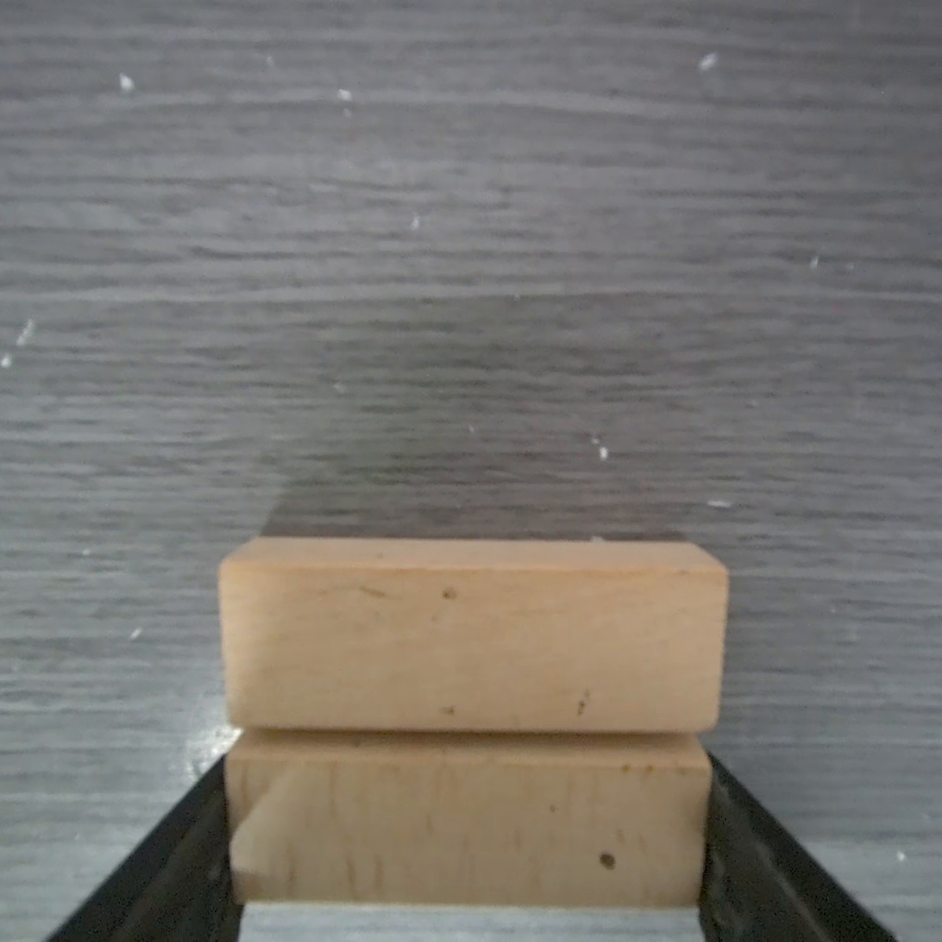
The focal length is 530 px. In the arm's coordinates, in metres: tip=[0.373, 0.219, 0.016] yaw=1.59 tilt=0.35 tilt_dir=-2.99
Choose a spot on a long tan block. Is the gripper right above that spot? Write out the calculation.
Long tan block: at (468, 819)
Going straight down, the gripper lands at: (487, 773)
Offset right in the picture ≈ -0.002 m
Offset up in the picture ≈ 0.008 m, after correcting for the viewing angle (in raw pixels, the point is below the landing spot)
Picture right, in the arm's axes = (cos(yaw), sin(yaw)) = (cos(1.59), sin(1.59)) = (-0.019, 1.000)
Picture up, in the arm's axes = (-sin(yaw), cos(yaw)) = (-1.000, -0.019)
Move = offset right × picture right + offset up × picture up = -0.002 × (-0.019, 1.000) + 0.008 × (-1.000, -0.019) = (-0.008, -0.002) m
Target = tip + move = (0.373, 0.219) + (-0.008, -0.002) = (0.365, 0.217) m
Length of the move = √((-0.008)² + (-0.002)²) = 0.008 m
Lined up (within 0.02 m)? 0.008 < 0.02, so yes
